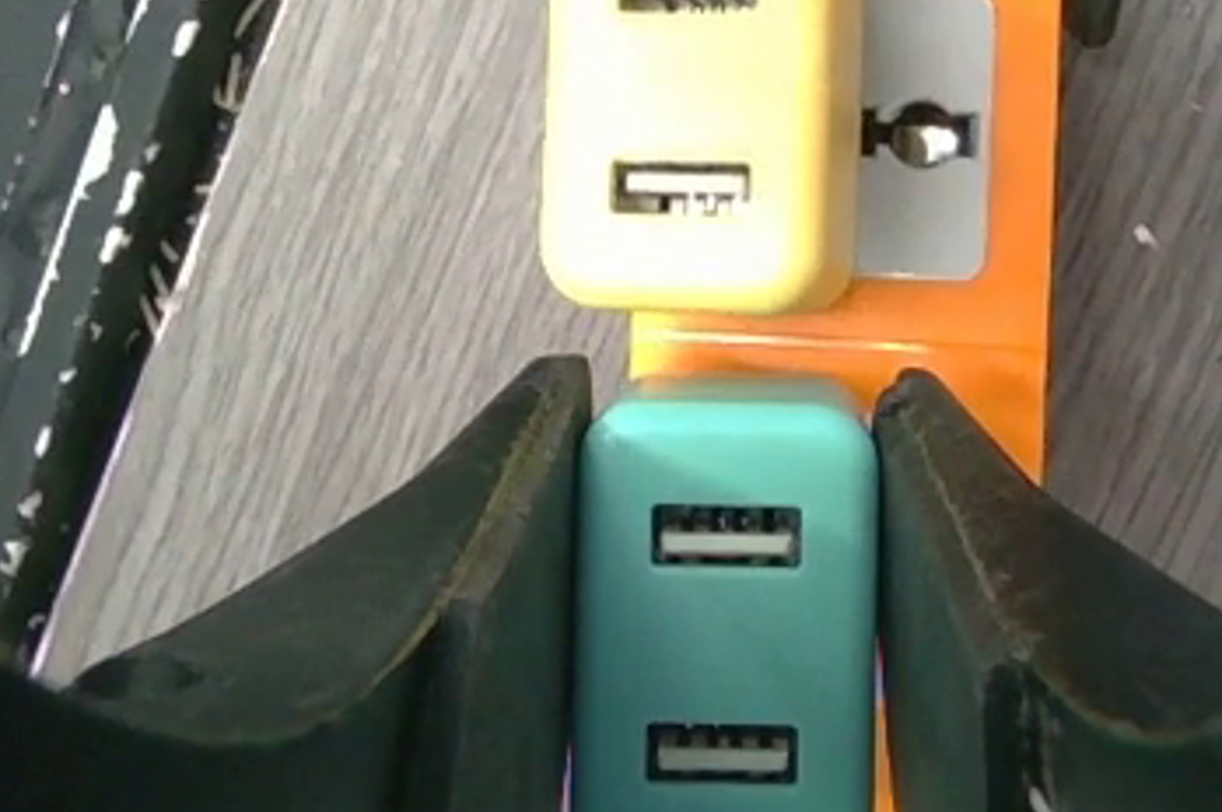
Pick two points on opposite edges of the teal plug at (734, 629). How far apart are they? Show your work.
True size ≈ 2.4 cm
Endpoints: (580, 627), (874, 632)
Size in the image = √((874 - 580)² + (632 - 627)²) = 294 px
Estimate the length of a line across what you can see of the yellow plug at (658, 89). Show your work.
True size ≈ 2.8 cm
Endpoints: (547, 85), (858, 98)
Size in the image = √((858 - 547)² + (98 - 85)²) = 311 px
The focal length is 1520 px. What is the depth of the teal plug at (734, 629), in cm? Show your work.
Depth = focal length · true size / size in the image = 1520 · 2.4 / 294 = 12.4 cm
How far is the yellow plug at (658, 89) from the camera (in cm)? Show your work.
Depth = focal length · true size / size in the image = 1520 · 2.8 / 311 = 13.7 cm
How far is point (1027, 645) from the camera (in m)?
0.079
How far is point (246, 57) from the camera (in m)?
0.227
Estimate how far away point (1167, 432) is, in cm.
21.0
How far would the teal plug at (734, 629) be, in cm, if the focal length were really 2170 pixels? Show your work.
Depth = focal length · true size / size in the image = 2170 · 2.4 / 294 = 17.7 cm
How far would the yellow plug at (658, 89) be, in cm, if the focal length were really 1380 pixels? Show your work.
Depth = focal length · true size / size in the image = 1380 · 2.8 / 311 = 12.4 cm
